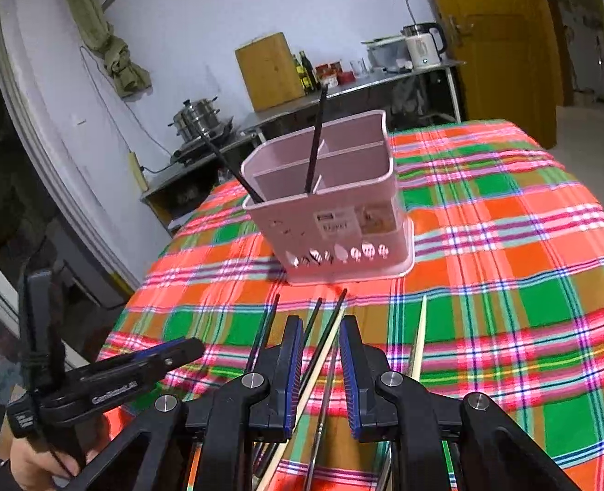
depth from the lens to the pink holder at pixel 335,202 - 0.238 m
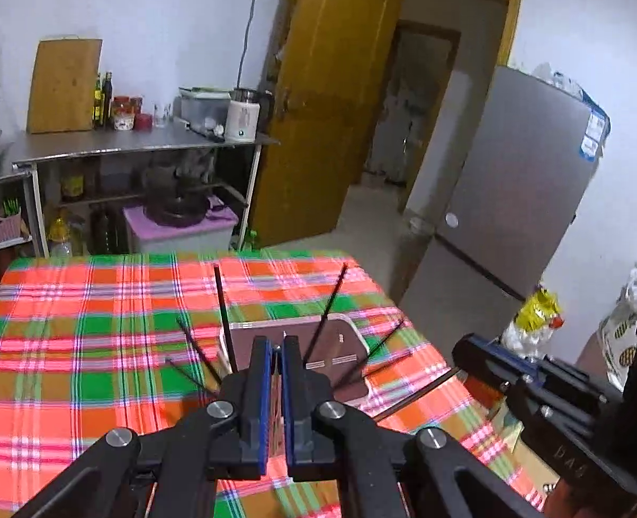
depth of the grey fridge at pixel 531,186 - 0.993 m
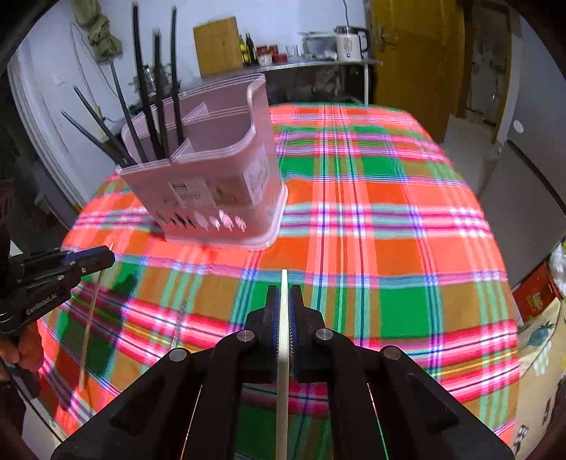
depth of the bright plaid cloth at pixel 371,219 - 0.210 m
